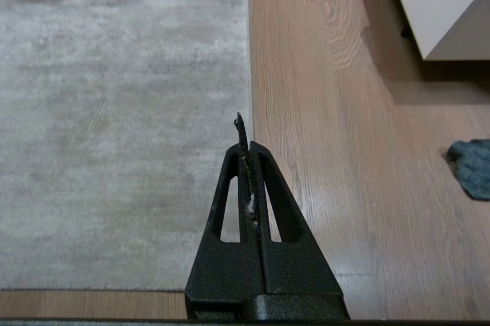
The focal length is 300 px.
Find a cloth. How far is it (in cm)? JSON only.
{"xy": [478, 168], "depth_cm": 74.2}
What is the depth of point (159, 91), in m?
0.888
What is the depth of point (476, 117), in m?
0.846
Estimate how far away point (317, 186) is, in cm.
76.4
